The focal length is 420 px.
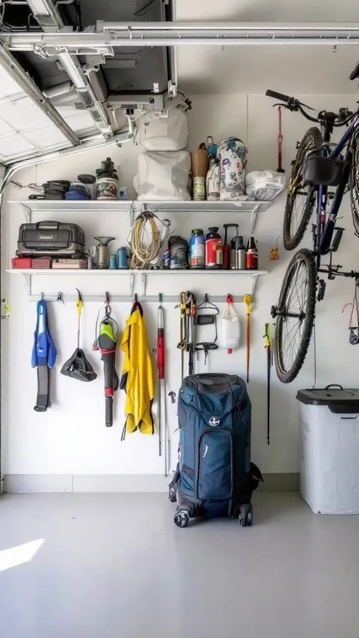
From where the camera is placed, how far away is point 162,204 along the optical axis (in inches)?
116

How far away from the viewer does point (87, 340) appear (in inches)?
127

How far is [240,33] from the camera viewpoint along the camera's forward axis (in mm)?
2014

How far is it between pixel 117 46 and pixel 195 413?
209 cm

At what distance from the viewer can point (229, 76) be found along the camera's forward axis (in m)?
2.98

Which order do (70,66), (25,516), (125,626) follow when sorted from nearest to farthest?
(125,626), (70,66), (25,516)

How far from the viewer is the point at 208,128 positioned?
10.6 ft

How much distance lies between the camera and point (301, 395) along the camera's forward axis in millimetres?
2996

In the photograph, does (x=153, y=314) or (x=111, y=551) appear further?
(x=153, y=314)

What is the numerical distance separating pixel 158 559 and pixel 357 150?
2366 millimetres

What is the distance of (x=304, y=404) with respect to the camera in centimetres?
296

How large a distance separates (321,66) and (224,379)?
2.25 meters

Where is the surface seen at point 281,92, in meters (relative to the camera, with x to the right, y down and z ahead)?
(0.78, -1.73, 3.23)

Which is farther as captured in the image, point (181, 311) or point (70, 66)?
point (181, 311)

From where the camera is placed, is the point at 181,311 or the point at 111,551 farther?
the point at 181,311

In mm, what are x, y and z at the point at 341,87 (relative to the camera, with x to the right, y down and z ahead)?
(1204, -1724, 3141)

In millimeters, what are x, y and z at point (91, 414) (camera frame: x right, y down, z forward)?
(-673, 730, 3219)

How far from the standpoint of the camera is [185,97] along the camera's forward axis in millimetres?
3027

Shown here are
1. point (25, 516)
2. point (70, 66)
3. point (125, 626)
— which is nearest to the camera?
point (125, 626)

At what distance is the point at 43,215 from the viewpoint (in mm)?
3193

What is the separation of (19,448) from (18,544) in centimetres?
86

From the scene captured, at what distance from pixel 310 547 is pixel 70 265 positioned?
2.34m

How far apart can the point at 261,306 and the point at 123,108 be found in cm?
171
